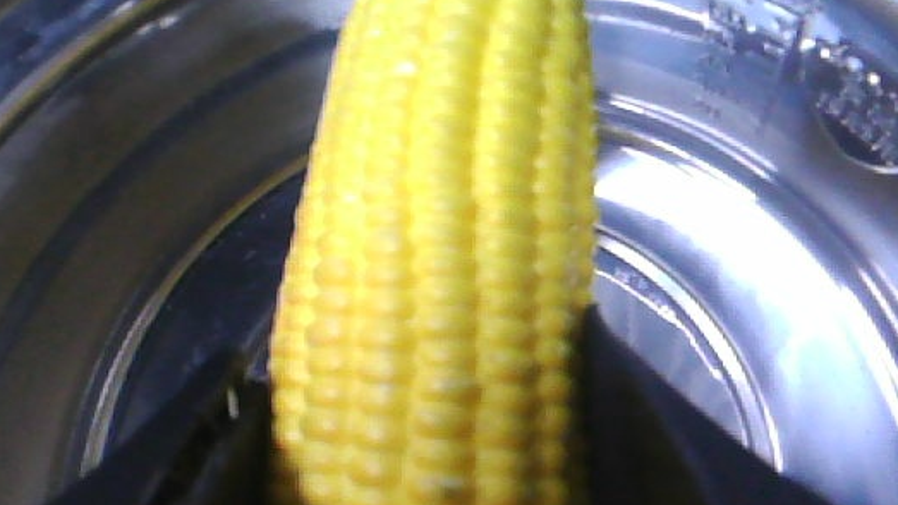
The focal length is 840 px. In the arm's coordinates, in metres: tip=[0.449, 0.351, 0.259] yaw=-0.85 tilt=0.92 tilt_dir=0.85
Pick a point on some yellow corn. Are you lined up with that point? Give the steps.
Yellow corn: pixel (442, 249)
Where the gripper would land if lowered vertically: (423, 408)
Offset right in the image ≈ 0.007 m
Offset up in the image ≈ 0.011 m
Image right, in the arm's axes = (cos(yaw), sin(yaw)) = (cos(-0.85), sin(-0.85)) = (0.660, -0.751)
Image up, in the arm's axes = (-sin(yaw), cos(yaw)) = (0.751, 0.660)
Move = offset right × image right + offset up × image up = 0.007 × (0.660, -0.751) + 0.011 × (0.751, 0.660) = (0.013, 0.002) m
New position = tip + move = (0.449, 0.351) + (0.013, 0.002) = (0.462, 0.353) m
Distance to move = √(0.013² + 0.002²) = 0.013 m
Lined up (within 0.02 m)? 0.013 < 0.02, so yes
